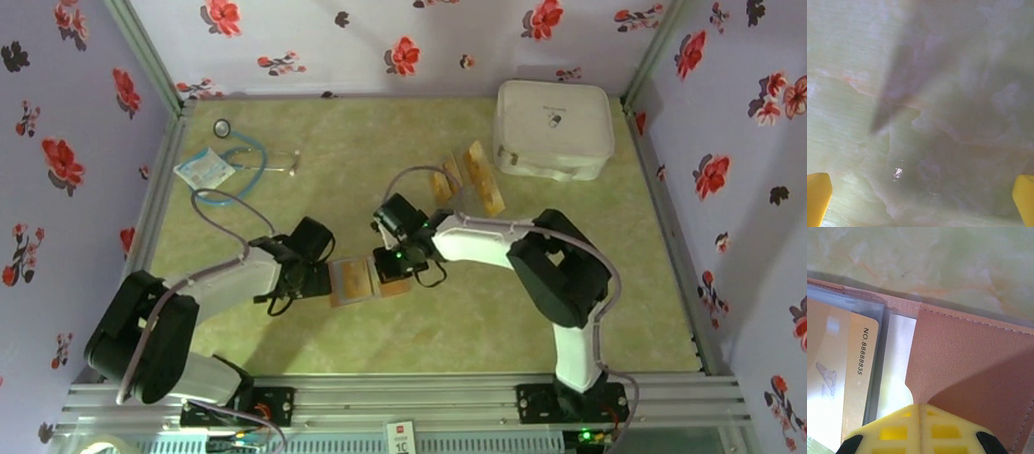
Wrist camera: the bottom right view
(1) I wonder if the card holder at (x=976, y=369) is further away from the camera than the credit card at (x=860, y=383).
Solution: No
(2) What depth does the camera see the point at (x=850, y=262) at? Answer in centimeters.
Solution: Roughly 10 centimeters.
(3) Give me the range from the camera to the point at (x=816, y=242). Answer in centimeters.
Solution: Estimated at 11 centimeters.
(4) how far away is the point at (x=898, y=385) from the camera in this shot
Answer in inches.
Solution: The point at (x=898, y=385) sits about 4 inches away.
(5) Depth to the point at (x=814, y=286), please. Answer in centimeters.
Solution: It's about 10 centimeters away.
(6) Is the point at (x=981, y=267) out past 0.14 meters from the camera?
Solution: No
